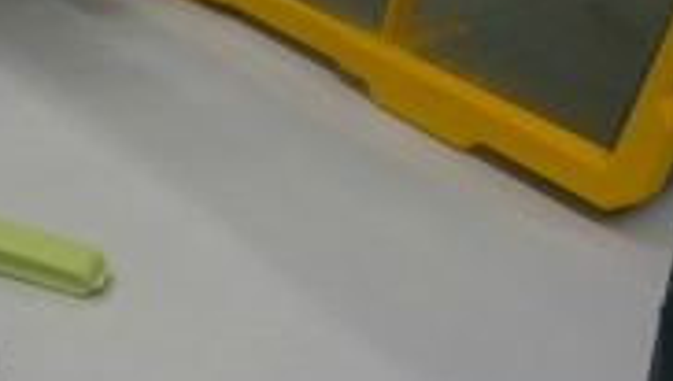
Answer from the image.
> Give me the range from the camera to the organizer at (489, 112). Tell me briefly.
The depth is 34.6 cm.
> depth from camera for the spot at pixel (57, 168)
Tell me briefly.
Maybe 28.9 cm.
> Do you think the spot at pixel (208, 327) or the spot at pixel (660, 123) is closer to the camera? Tell me briefly.
The spot at pixel (208, 327), I think.
> Of the two, the spot at pixel (556, 308) and the spot at pixel (35, 375), which one is farther back? Tell me briefly.
Probably the spot at pixel (556, 308).
> How far away does the spot at pixel (430, 79) sit from the point where this was shot? Tell me briefly.
The camera is 36.2 cm from the spot at pixel (430, 79).
> what is distance of the spot at pixel (342, 160) to the camera
Tell me briefly.
Roughly 33.6 cm.
